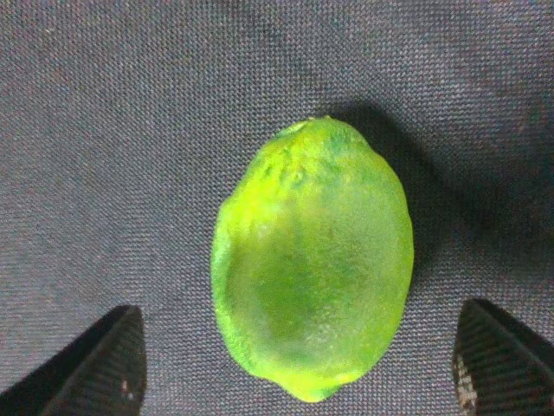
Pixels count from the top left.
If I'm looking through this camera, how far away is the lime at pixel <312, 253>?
14.2 cm
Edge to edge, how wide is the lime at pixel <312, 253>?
6.1 cm
